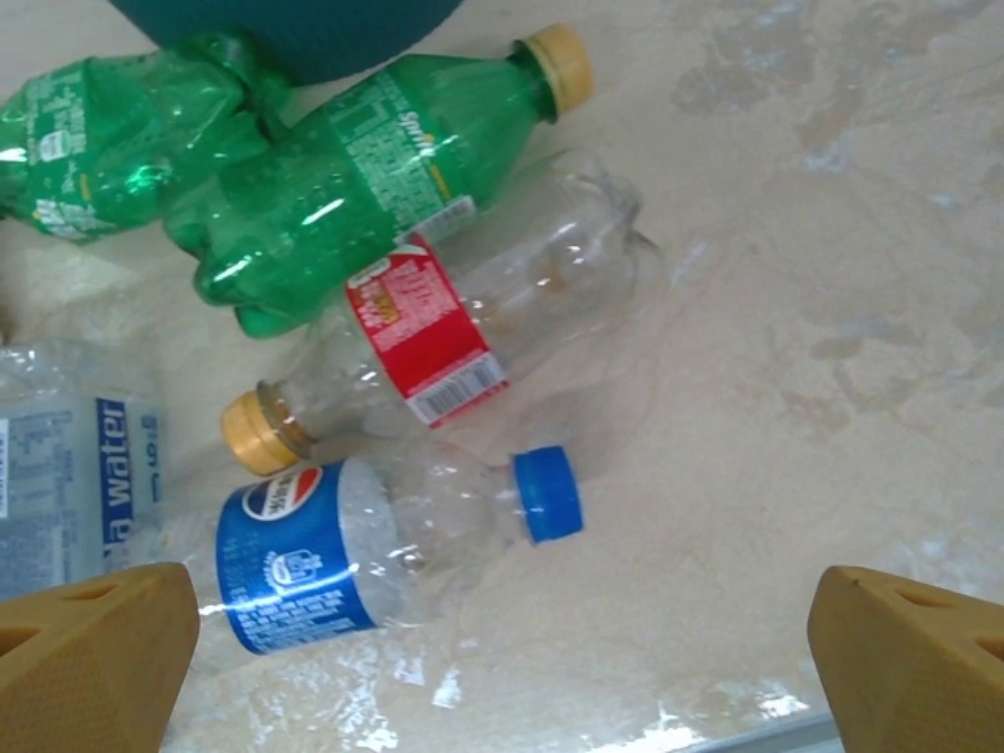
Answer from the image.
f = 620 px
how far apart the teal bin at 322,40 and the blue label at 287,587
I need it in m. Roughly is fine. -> 0.21m.
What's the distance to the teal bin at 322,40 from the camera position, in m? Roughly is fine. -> 0.25m.
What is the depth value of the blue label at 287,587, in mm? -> 185mm.
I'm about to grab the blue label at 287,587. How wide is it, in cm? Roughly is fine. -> 4cm.
